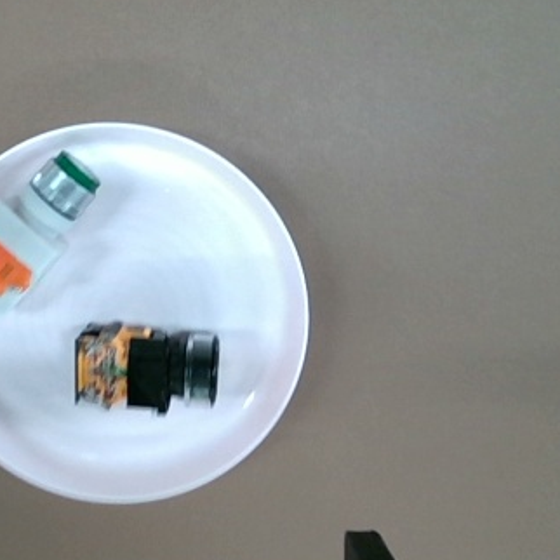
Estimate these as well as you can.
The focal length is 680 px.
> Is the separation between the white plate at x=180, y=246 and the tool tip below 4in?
no
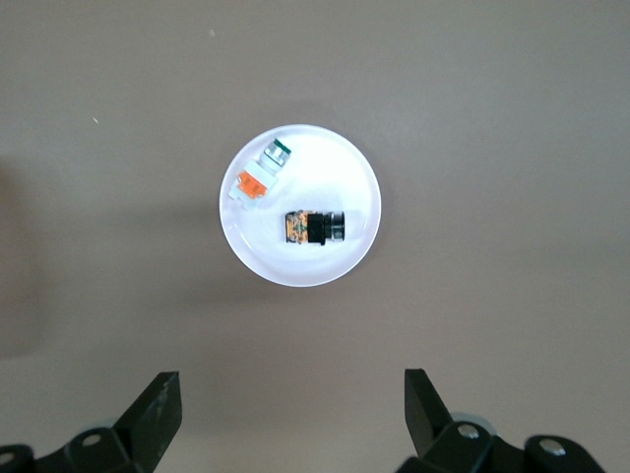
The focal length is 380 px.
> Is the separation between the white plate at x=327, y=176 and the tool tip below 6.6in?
no
